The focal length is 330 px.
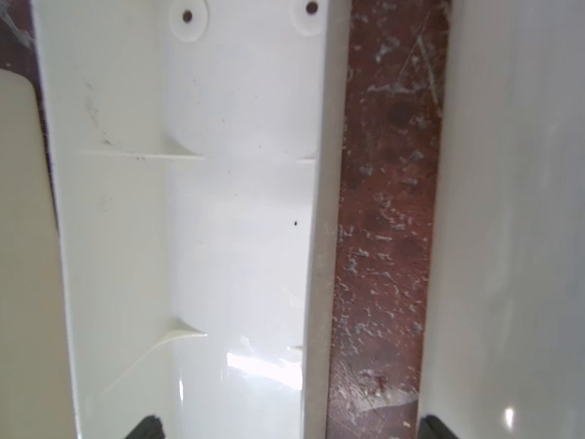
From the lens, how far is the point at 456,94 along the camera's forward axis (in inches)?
5.41

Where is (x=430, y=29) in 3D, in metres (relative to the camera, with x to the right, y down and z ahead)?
(0.054, -0.069, 0.137)

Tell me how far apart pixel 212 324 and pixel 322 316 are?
2.27 inches

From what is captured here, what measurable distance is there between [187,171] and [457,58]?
4.96 inches

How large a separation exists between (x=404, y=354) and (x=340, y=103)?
4.33 inches

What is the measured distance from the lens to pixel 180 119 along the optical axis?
0.540 feet

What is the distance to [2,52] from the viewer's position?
0.182m

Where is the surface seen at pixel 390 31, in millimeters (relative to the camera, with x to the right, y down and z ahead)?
(39, -70, 140)

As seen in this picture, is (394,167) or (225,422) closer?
(394,167)

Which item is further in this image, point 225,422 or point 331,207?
point 225,422

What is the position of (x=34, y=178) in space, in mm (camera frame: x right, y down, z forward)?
(-135, -20, 174)

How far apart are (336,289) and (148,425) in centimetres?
9.6

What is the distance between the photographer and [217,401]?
17.4 cm

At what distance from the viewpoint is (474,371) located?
0.149 m

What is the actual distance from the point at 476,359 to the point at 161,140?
6.84 inches

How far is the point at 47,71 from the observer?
10.5 centimetres

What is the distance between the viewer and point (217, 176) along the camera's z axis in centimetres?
16.3

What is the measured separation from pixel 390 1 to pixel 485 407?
168mm

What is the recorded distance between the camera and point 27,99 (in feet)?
0.570

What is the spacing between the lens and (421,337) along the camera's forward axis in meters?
0.152

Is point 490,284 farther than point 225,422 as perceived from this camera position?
No
